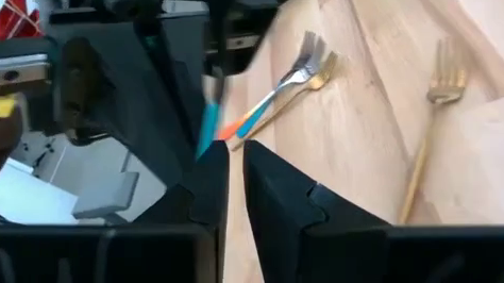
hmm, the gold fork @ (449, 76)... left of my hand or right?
Right

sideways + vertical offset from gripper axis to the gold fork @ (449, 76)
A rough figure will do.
Right by 0.21 m, then down by 0.04 m

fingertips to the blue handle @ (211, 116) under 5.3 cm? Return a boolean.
True

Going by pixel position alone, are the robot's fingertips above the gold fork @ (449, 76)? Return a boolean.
False

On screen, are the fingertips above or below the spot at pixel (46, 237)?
Above

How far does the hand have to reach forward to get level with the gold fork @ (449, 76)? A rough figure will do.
0.20 m

